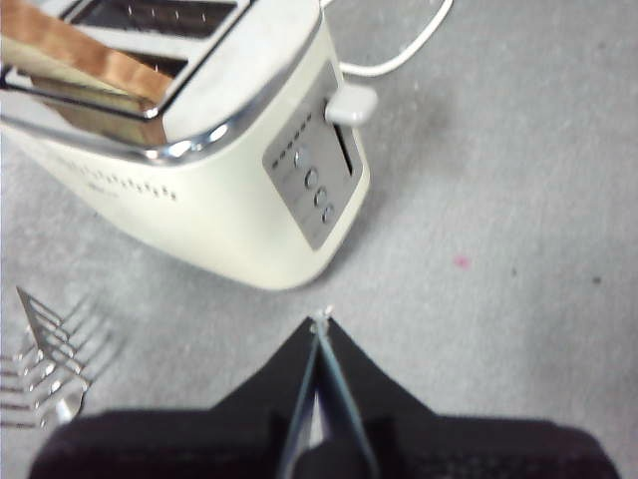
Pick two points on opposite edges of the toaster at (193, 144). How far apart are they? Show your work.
Real size ≈ 24.0 cm
Edges: (18, 144), (361, 144)
Apparent size = 361 - 18 = 343 px
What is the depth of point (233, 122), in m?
0.23
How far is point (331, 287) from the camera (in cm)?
36.7
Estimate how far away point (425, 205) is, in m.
0.38
